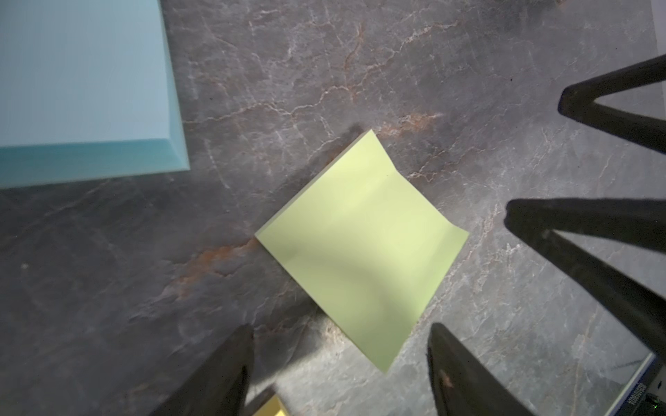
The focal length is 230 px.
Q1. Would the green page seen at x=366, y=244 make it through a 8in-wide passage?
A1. Yes.

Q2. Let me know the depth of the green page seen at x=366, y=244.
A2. 4.9in.

